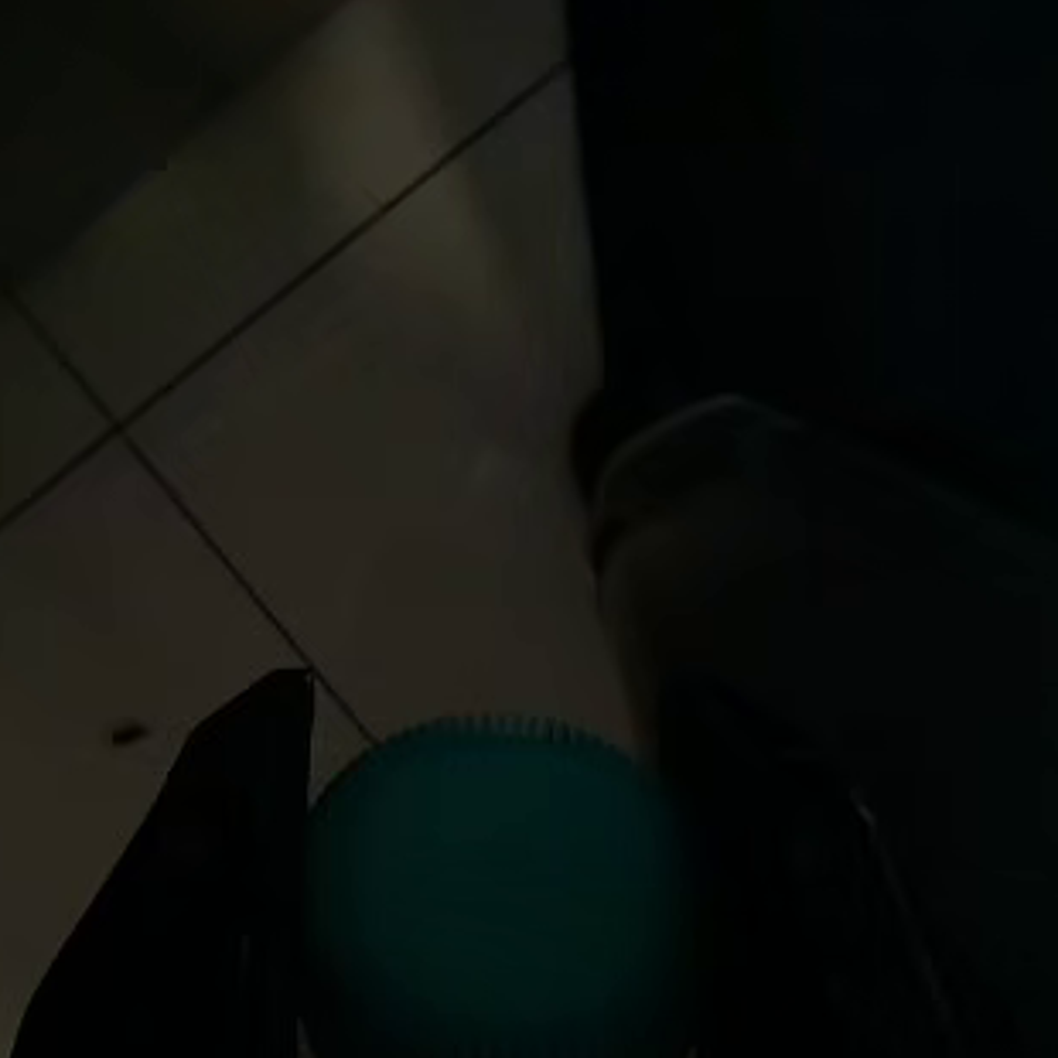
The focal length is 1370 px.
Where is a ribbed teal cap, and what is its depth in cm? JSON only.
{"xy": [496, 902], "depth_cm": 8.8}
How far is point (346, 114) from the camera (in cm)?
57.4
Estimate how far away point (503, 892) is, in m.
0.088
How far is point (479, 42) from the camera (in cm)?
56.4
